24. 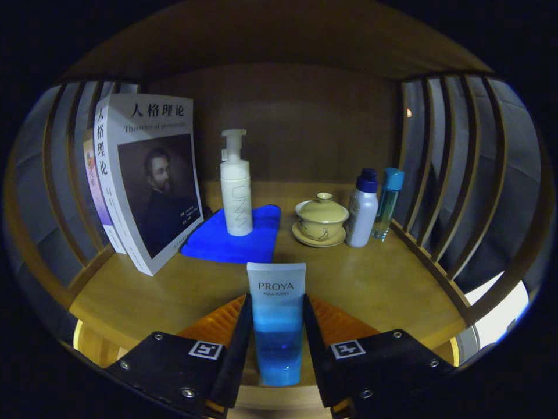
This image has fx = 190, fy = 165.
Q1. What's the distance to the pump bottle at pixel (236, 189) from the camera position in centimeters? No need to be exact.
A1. 26

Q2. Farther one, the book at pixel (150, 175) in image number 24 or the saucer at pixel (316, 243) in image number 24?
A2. saucer

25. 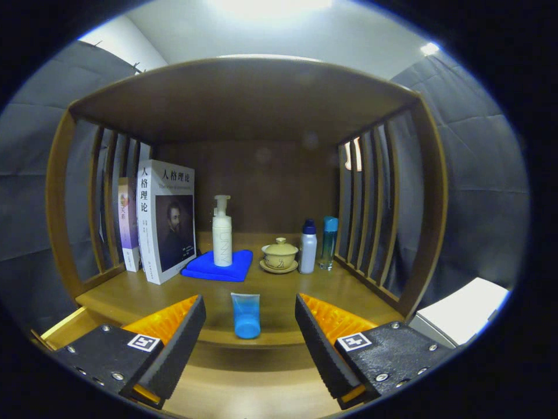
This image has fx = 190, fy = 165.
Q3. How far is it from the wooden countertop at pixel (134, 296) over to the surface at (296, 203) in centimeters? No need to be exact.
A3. 47

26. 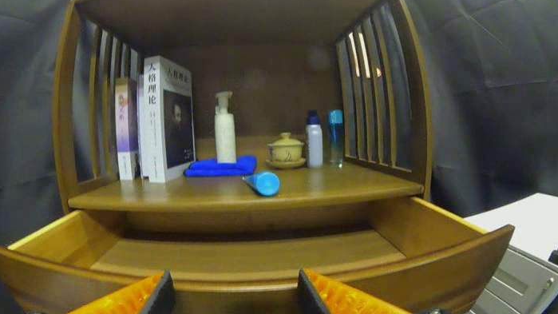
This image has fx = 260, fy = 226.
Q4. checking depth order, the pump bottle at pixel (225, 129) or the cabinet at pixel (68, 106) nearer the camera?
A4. cabinet

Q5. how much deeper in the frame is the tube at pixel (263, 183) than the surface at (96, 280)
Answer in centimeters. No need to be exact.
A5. 21

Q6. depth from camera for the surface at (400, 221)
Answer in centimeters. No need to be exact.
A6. 37

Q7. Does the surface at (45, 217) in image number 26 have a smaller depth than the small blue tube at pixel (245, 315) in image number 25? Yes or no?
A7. No

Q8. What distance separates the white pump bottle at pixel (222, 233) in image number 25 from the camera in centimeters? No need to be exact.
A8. 40

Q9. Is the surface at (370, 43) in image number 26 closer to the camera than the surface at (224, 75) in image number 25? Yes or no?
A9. No

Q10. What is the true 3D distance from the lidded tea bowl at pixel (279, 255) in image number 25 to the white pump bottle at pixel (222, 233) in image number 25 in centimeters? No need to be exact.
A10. 14

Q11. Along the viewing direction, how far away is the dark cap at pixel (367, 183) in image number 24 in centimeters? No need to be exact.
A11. 25

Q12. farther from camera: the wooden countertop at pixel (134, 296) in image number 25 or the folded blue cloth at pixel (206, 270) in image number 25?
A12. folded blue cloth

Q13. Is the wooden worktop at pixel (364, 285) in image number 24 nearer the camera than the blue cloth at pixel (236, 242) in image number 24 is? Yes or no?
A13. Yes

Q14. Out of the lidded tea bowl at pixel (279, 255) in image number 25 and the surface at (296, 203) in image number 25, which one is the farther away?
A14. surface at (296, 203) in image number 25

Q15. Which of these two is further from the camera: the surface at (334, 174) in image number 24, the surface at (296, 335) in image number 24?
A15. surface at (334, 174) in image number 24

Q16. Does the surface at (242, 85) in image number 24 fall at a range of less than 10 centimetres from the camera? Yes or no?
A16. No

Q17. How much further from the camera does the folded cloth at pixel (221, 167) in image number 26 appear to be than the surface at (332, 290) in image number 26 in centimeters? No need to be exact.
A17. 39

